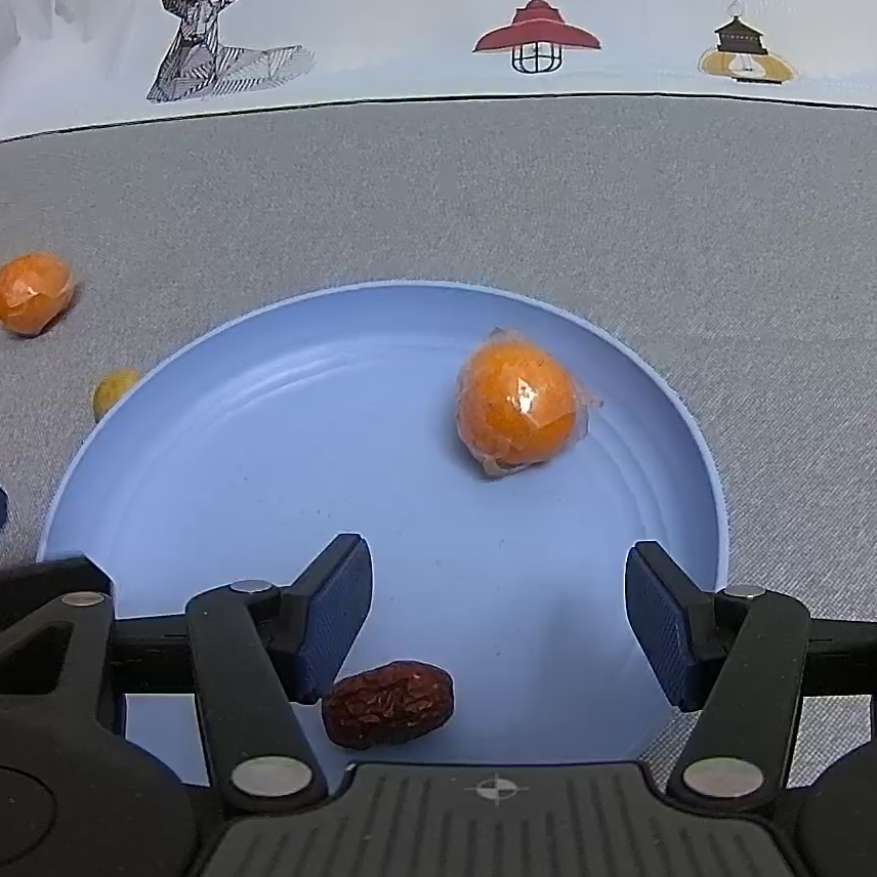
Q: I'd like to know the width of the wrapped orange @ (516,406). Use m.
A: Approx. 0.038 m.
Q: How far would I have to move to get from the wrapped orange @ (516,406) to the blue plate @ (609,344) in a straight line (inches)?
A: Approx. 1.6 in.
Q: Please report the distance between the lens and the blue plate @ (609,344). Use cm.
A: Approx. 24.7 cm.
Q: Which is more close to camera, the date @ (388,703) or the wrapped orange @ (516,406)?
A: The date.
